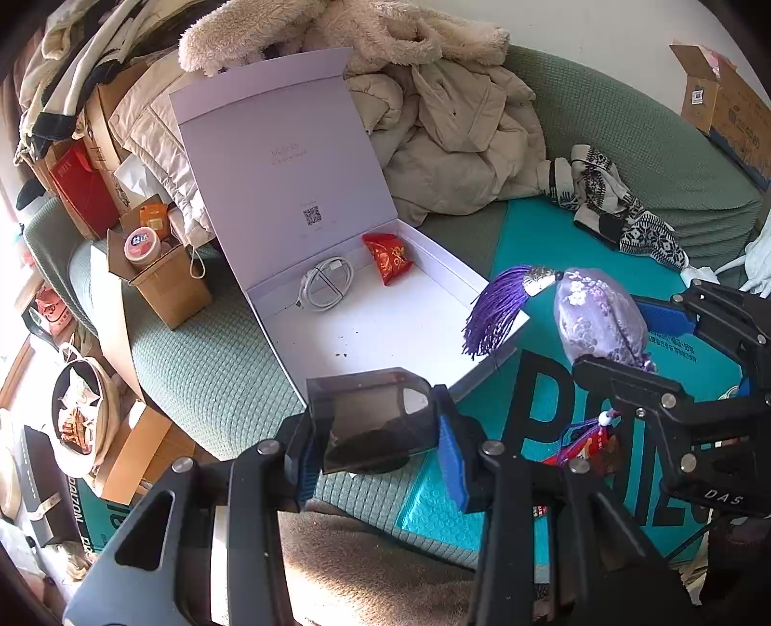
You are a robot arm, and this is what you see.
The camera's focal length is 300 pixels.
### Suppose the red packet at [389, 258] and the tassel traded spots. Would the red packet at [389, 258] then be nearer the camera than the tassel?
yes

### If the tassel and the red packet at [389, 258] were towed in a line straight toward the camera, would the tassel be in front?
yes

